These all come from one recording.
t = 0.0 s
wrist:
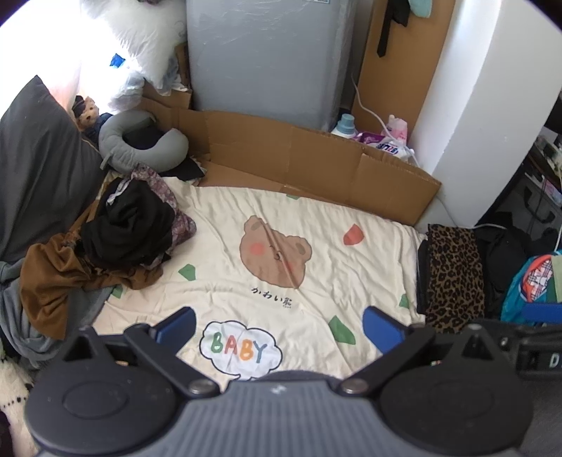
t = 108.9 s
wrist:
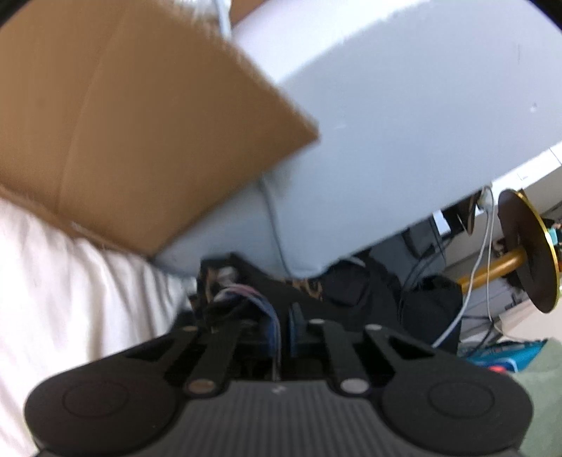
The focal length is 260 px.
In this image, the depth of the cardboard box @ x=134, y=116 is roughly 113 mm.
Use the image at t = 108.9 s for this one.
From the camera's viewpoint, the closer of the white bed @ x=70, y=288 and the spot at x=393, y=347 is the spot at x=393, y=347.
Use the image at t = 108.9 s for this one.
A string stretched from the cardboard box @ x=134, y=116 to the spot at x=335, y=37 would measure 126 mm.
